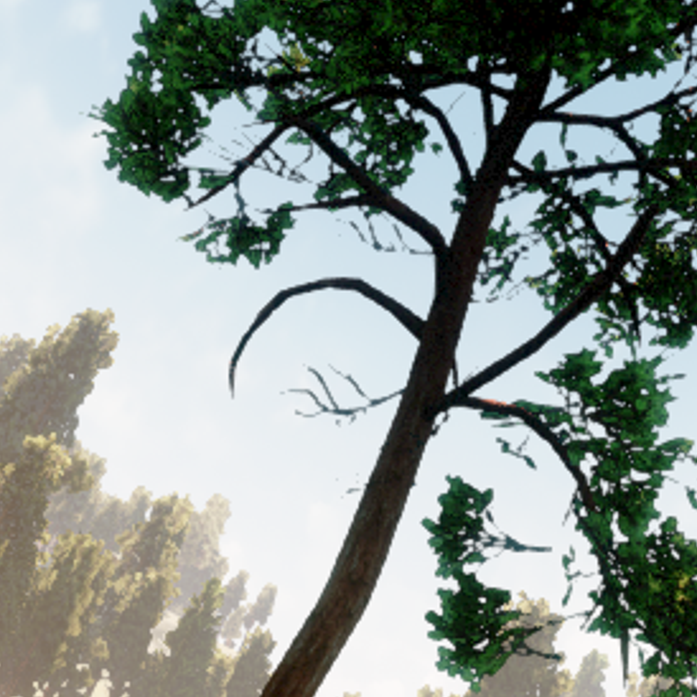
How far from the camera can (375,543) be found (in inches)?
374

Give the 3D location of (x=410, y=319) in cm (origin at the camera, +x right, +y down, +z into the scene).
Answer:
(71, -28, 1122)

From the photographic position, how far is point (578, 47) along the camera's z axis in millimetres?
9094

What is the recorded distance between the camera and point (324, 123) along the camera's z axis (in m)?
13.5

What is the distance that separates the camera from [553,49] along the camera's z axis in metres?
9.23

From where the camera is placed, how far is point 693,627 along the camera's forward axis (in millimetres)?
9181

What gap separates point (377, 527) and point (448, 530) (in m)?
1.82

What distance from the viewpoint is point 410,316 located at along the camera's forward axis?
11.2 metres

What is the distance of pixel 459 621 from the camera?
405 inches

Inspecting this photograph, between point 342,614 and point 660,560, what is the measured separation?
3966 mm

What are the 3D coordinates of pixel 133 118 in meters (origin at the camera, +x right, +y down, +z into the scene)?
(-2.56, -2.59, 9.62)

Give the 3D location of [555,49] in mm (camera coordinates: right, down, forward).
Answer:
(1938, -2873, 9218)

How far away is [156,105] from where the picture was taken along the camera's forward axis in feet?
31.7

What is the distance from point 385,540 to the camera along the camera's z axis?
960 cm
